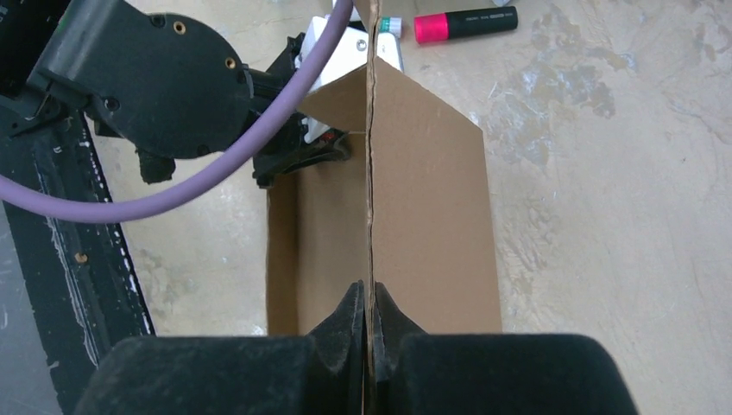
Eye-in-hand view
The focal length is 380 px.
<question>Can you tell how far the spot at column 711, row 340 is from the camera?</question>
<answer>34.4 centimeters</answer>
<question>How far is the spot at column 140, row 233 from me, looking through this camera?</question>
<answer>40.2 centimeters</answer>
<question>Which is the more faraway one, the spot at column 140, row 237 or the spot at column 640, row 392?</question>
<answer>The spot at column 140, row 237</answer>
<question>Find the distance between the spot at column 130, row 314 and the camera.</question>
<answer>39.0 centimeters</answer>
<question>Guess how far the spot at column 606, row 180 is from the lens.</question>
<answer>36.8 centimeters</answer>
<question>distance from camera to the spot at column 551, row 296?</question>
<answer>36.0 centimeters</answer>
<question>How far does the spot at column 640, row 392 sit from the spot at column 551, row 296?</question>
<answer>11.7 centimeters</answer>
